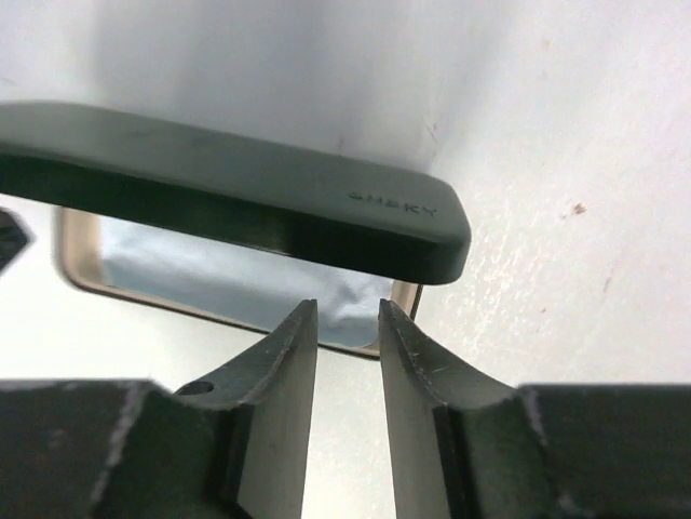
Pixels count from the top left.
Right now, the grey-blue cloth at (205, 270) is 3.2 inches from the gripper tips.
